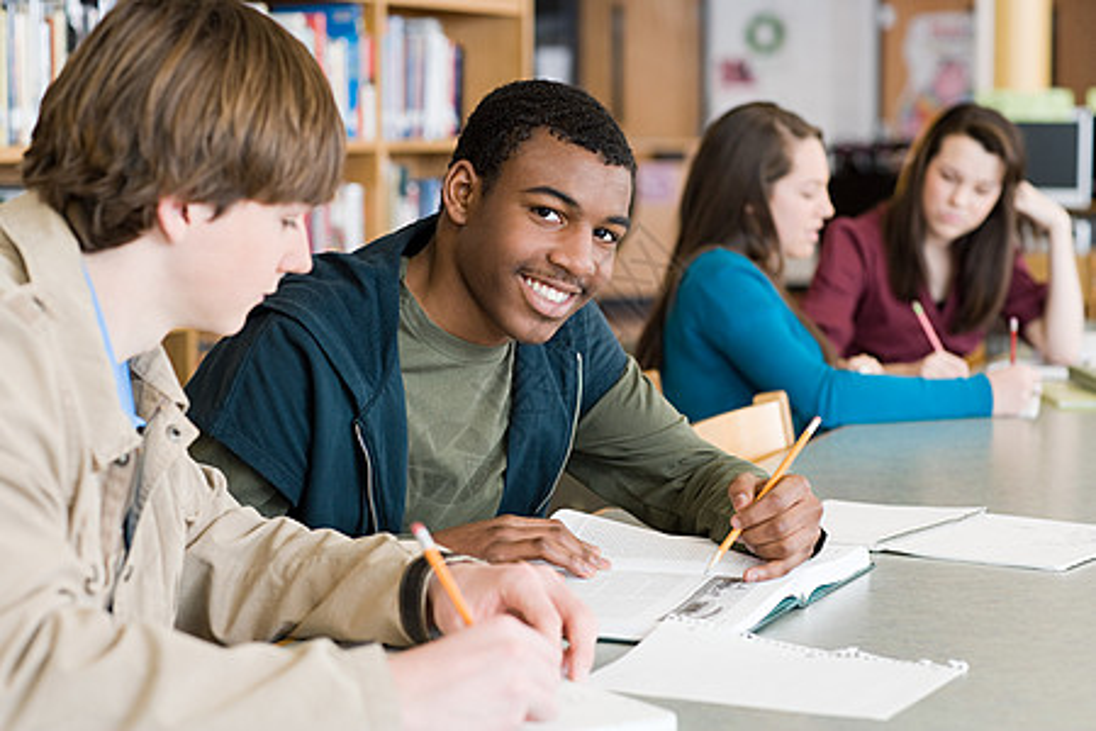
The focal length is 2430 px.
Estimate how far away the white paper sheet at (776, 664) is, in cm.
196.6
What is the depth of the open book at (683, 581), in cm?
239.2
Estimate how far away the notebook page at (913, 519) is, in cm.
284.3
